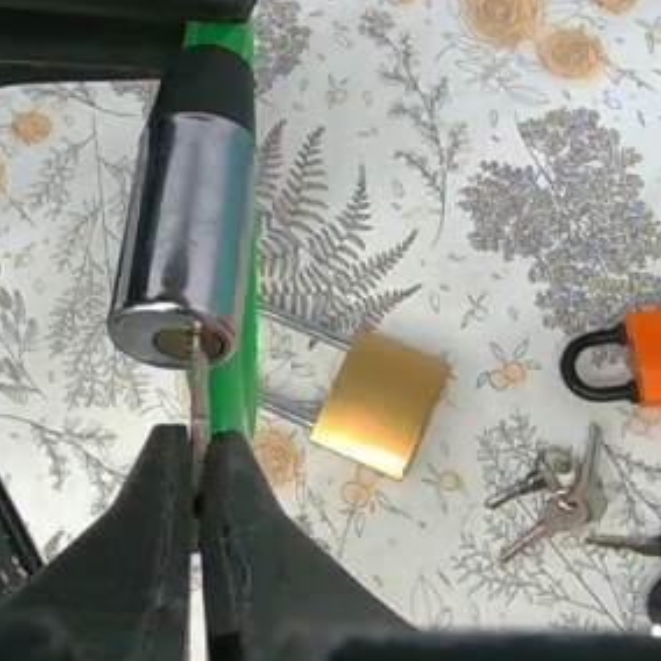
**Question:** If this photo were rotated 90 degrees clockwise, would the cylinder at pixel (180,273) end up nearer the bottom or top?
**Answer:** Top

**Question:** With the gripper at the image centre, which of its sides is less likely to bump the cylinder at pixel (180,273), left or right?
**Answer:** Right

